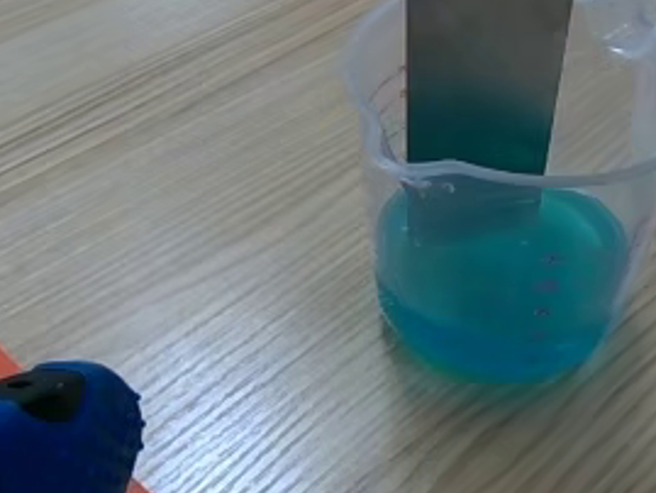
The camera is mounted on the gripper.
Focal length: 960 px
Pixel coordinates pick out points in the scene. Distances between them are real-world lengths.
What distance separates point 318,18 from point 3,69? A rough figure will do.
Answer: Looks like 13 cm.
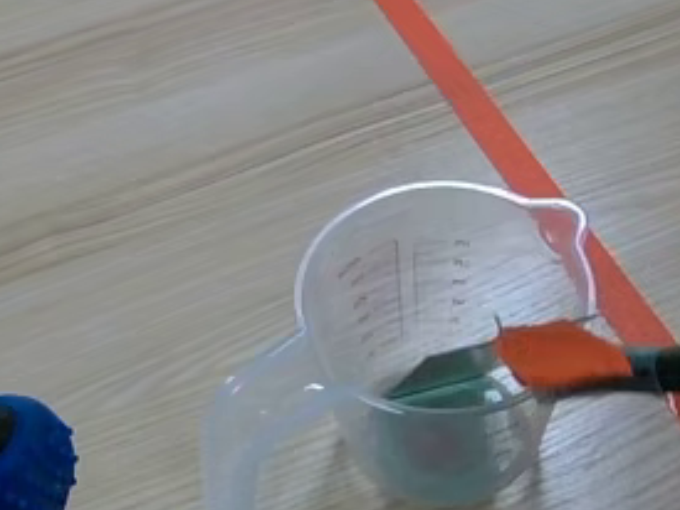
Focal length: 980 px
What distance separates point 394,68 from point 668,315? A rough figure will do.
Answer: Looks like 20 cm.
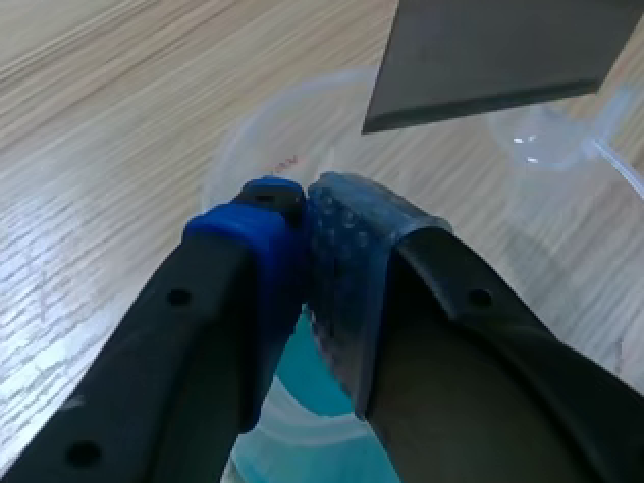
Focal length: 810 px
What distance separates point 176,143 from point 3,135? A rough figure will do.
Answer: Looks like 6 cm.
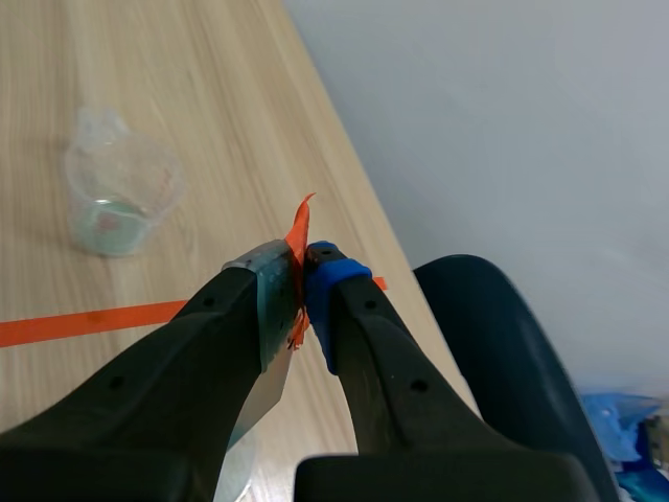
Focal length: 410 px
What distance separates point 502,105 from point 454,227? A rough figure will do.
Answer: Looks like 38 cm.
